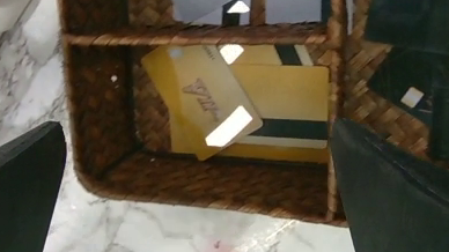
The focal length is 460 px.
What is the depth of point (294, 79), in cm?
29.8
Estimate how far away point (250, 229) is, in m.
0.333
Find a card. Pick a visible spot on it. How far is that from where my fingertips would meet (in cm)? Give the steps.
Where the fingertips would meet: pixel (196, 130), depth ~ 14.9 cm
Card: pixel (213, 111), depth ~ 31.6 cm
Forward = object depth - fingertip depth = 31.6 - 14.9 = 16.7 cm
Right of the fingertips ~ 0.5 cm
Down from the fingertips ~ 0.9 cm
Straight-line distance = sqrt(forward**2 + right**2 + down**2) = sqrt(16.7**2 + 0.5**2 + 0.9**2) = 16.7 cm
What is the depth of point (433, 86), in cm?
27.3
